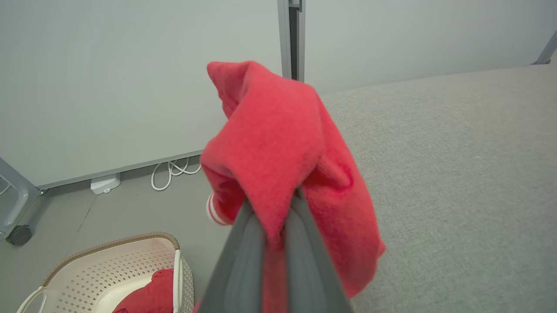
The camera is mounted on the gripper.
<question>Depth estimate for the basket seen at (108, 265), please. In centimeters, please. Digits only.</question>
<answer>46.6</answer>
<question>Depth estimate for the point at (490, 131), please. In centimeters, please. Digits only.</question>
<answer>27.8</answer>
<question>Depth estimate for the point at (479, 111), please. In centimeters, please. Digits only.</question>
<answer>31.3</answer>
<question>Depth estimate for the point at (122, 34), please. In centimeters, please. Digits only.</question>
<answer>49.2</answer>
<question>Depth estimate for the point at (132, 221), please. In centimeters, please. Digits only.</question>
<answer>66.0</answer>
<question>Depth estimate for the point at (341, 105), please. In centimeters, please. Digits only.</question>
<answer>37.5</answer>
